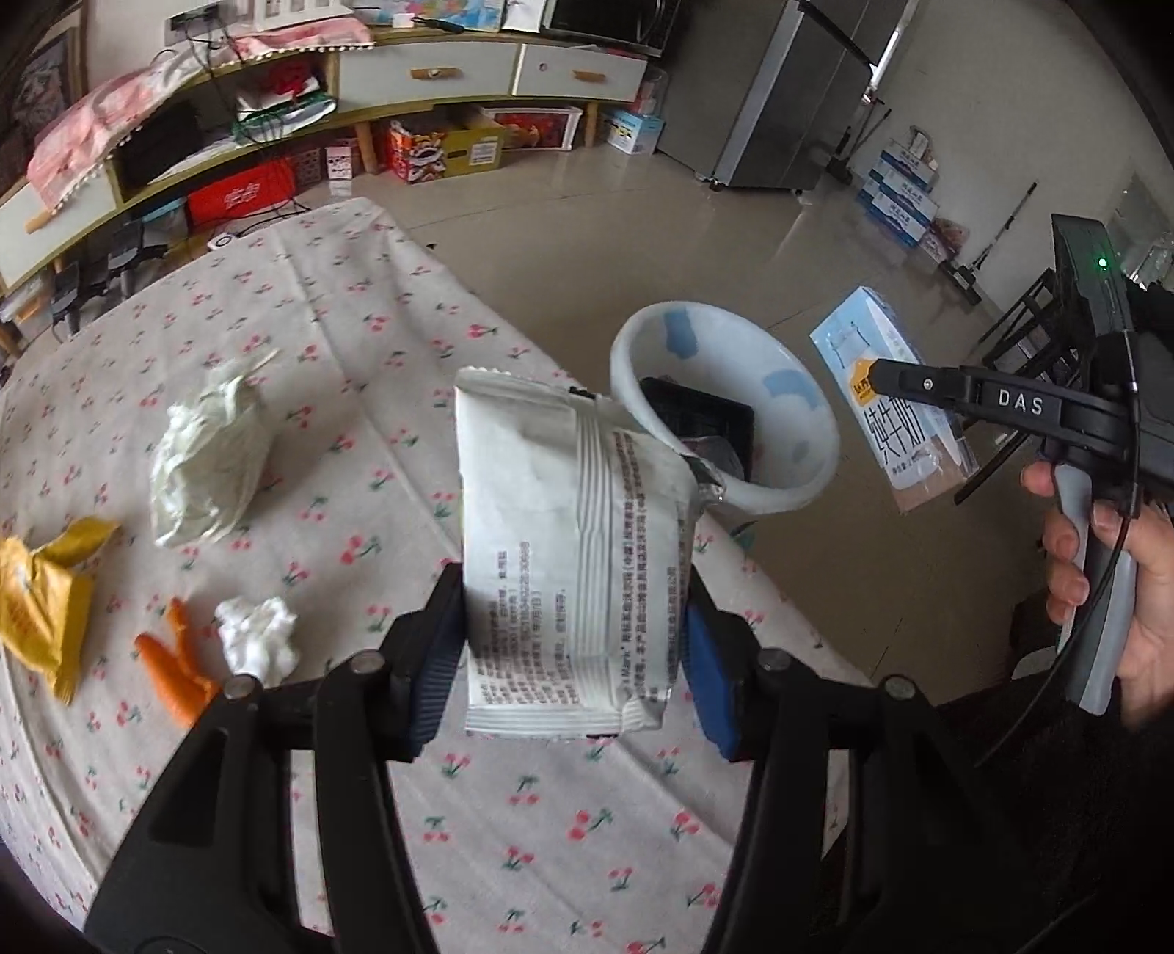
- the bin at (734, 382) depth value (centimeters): 39.5
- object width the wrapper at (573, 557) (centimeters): 5.2
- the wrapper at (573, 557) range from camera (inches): 3.8
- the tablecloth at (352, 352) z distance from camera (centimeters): 23.1
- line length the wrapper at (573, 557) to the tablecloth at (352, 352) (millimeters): 201
